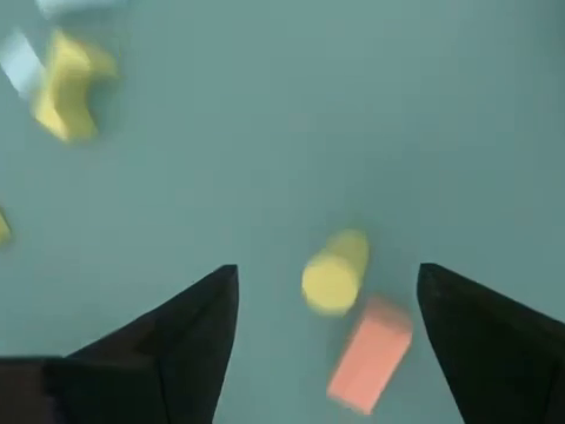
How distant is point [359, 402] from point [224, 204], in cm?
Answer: 15.2cm
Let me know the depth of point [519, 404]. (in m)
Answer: 0.065m
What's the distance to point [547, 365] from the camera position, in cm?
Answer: 5.8cm
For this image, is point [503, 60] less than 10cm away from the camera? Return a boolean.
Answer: false
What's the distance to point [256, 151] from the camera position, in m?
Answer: 0.242m
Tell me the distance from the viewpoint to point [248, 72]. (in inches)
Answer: 9.2in
